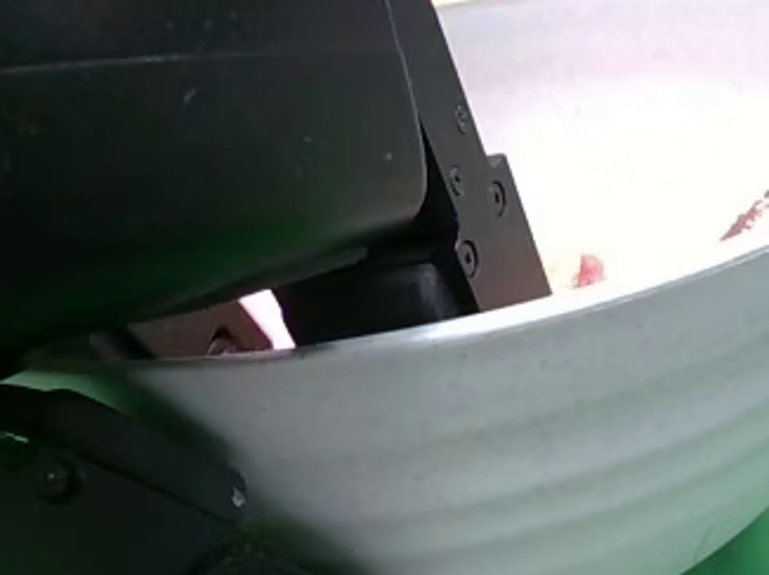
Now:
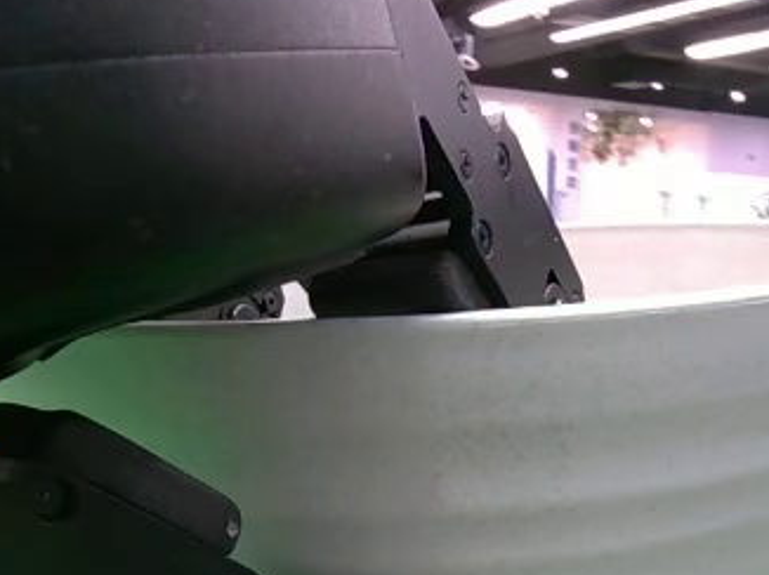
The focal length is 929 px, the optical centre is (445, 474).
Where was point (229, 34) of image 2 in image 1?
moved
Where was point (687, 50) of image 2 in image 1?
out of view
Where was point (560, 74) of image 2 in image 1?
out of view
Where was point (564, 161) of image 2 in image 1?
out of view
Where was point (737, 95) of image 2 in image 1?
out of view
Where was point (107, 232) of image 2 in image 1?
on the gripper
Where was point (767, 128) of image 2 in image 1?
out of view
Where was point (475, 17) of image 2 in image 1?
out of view
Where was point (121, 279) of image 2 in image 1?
on the gripper
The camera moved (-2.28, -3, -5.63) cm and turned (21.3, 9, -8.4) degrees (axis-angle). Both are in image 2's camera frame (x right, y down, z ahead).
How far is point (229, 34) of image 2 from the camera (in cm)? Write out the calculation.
Same point in image 1: it moved, so can't triangulate
Estimated depth: about 8.5 cm
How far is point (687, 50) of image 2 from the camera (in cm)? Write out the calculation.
Same point in image 1: out of view, so can't triangulate
Estimated depth: about 593.9 cm
